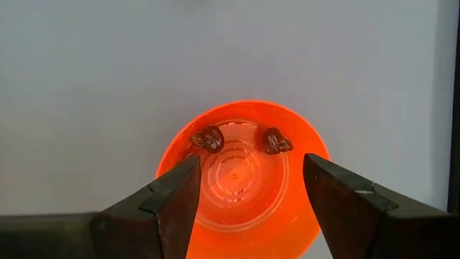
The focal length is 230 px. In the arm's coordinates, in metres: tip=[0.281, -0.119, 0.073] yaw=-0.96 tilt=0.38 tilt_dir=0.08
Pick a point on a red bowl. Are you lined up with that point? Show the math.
Red bowl: at (241, 173)
Spot straight below the gripper: (223, 149)
Offset right in the picture ≈ 0.015 m
Offset up in the picture ≈ -0.019 m
Picture right, in the arm's axes = (cos(yaw), sin(yaw)) = (cos(-0.96), sin(-0.96)) = (0.574, -0.819)
Picture up, in the arm's axes = (-sin(yaw), cos(yaw)) = (0.819, 0.574)
Move = offset right × picture right + offset up × picture up = 0.015 × (0.574, -0.819) + (-0.019) × (0.819, 0.574) = (-0.007, -0.023) m
New position = tip + move = (0.281, -0.119) + (-0.007, -0.023) = (0.274, -0.142) m
Distance to move = √((-0.007)² + (-0.023)²) = 0.024 m
Lined up (within 0.02 m)? 0.024 ≥ 0.02, so no
